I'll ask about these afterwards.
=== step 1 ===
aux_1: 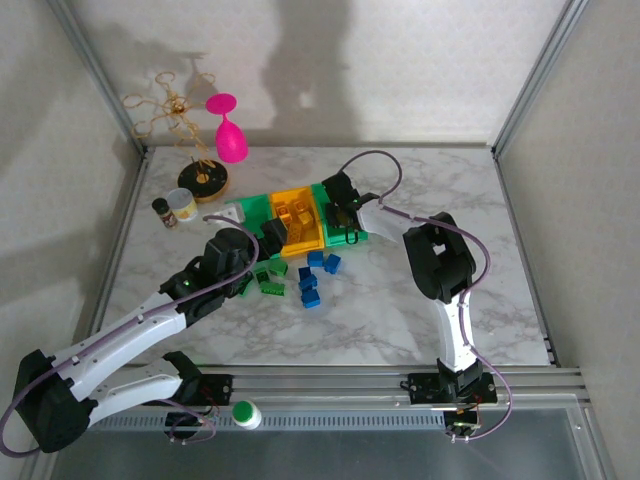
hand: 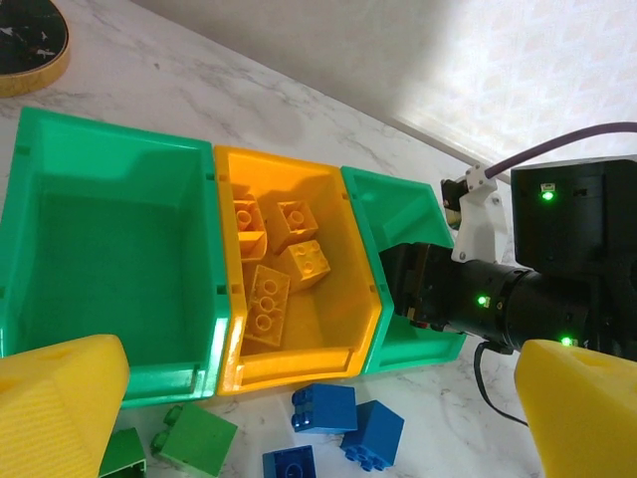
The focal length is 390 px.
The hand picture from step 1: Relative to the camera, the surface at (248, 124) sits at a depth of 44.9 centimetres.
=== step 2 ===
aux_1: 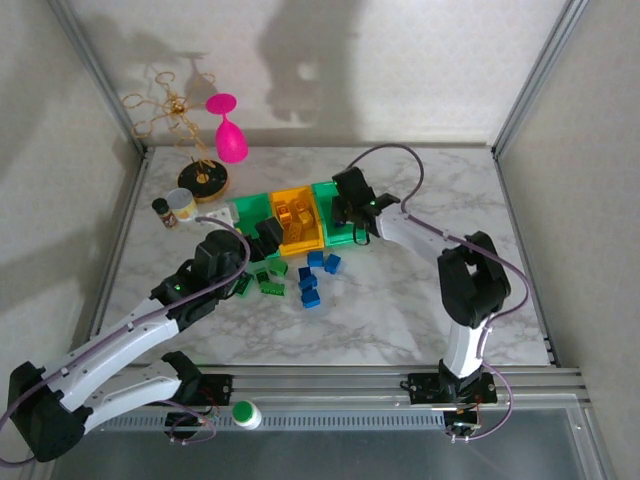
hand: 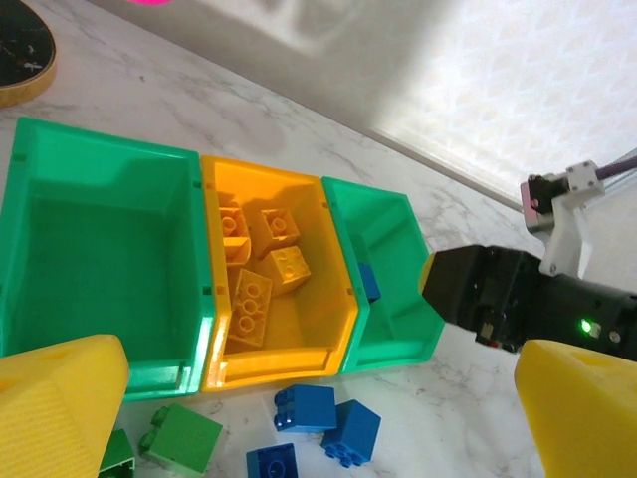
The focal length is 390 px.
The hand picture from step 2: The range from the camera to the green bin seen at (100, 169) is 29.3 centimetres.
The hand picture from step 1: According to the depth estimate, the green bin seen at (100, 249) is 29.5 centimetres from the camera.
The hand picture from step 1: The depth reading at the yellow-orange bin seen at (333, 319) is 33.9 centimetres.
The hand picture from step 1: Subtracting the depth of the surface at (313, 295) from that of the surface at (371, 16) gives 12.6 centimetres.
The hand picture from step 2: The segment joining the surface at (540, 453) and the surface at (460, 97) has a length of 61.2 centimetres.
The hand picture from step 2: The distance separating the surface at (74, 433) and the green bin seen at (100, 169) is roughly 26.1 centimetres.
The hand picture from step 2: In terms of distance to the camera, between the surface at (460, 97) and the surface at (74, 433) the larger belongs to the surface at (460, 97).
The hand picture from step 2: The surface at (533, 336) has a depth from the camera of 24.2 centimetres.
